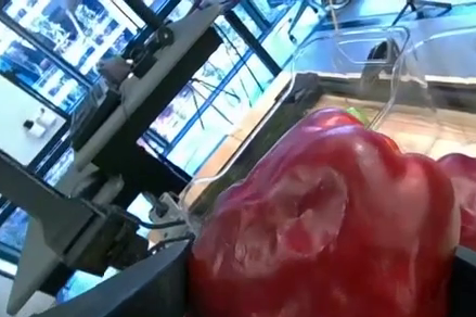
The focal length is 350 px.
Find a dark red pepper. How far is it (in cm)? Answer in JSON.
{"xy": [332, 250], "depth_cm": 8.1}
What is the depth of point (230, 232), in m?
0.092
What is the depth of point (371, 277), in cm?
8.1
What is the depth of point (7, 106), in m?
2.411
